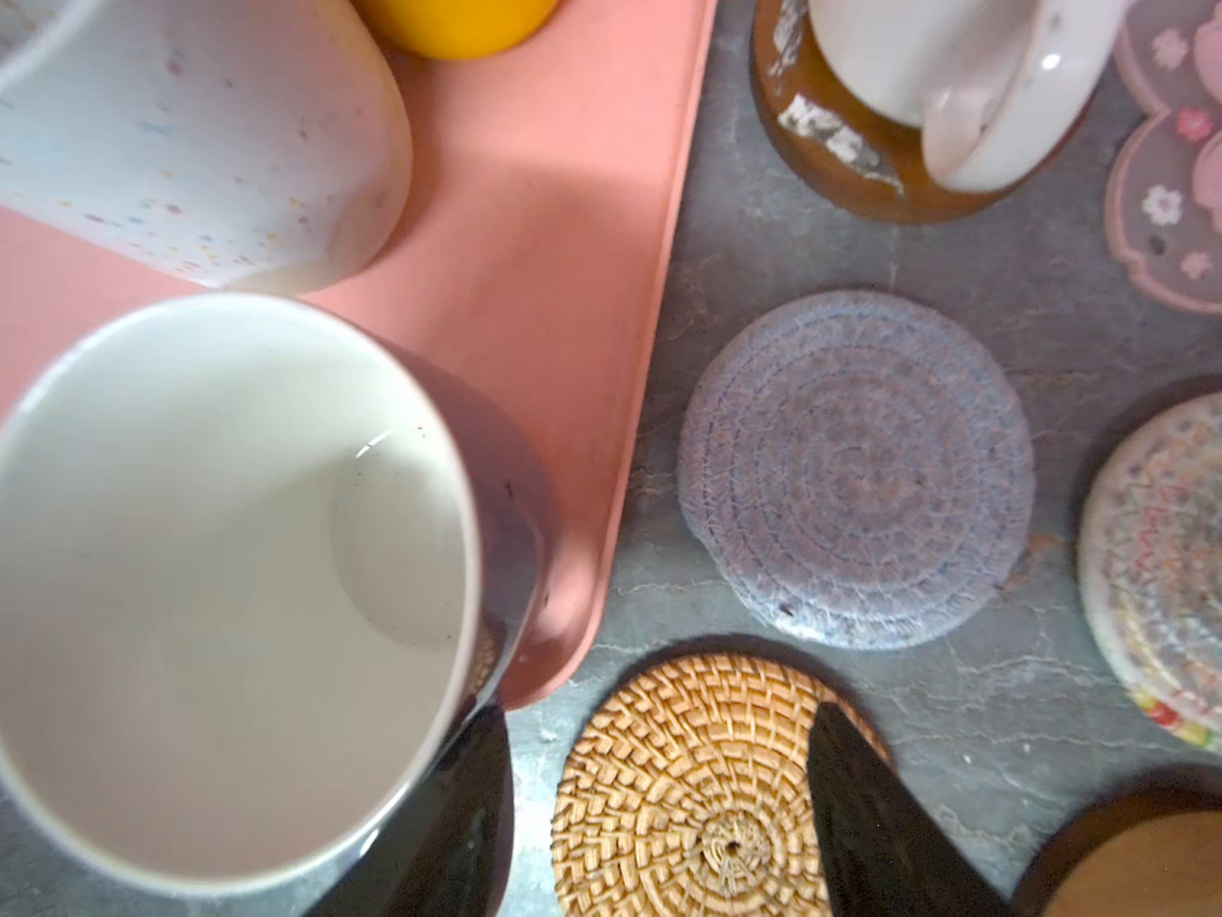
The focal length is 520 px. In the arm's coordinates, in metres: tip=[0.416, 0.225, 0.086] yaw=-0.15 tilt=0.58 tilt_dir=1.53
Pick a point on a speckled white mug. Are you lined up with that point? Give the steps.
Speckled white mug: pixel (198, 131)
Spot straight below the gripper: (661, 639)
Error right in the picture ≈ -0.085 m
Error up in the picture ≈ 0.108 m
Picture right, in the arm's axes = (cos(yaw), sin(yaw)) = (cos(-0.15), sin(-0.15)) = (0.989, -0.149)
Picture up, in the arm's axes = (-sin(yaw), cos(yaw)) = (0.149, 0.989)
Move = error right * picture right + error up * picture up = -0.085 * (0.989, -0.149) + 0.108 * (0.149, 0.989) = (-0.068, 0.119) m
New position = tip + move = (0.416, 0.225) + (-0.068, 0.119) = (0.348, 0.344) m
Distance to move = sqrt((-0.068)^2 + 0.119^2) = 0.137 m
Lined up (within 0.02 m)? 0.137 >= 0.02, so no
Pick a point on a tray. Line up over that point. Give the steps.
Tray: pixel (515, 284)
Spot straight below the gripper: (661, 639)
Error right in the picture ≈ -0.047 m
Error up in the picture ≈ 0.108 m
Picture right, in the arm's axes = (cos(yaw), sin(yaw)) = (cos(-0.15), sin(-0.15)) = (0.989, -0.149)
Picture up, in the arm's axes = (-sin(yaw), cos(yaw)) = (0.149, 0.989)
Move = error right * picture right + error up * picture up = -0.047 * (0.989, -0.149) + 0.108 * (0.149, 0.989) = (-0.030, 0.114) m
New position = tip + move = (0.416, 0.225) + (-0.030, 0.114) = (0.386, 0.339) m
Distance to move = sqrt((-0.030)^2 + 0.114^2) = 0.118 m
Lined up before moving (within 0.02 m)? 0.118 >= 0.02, so no
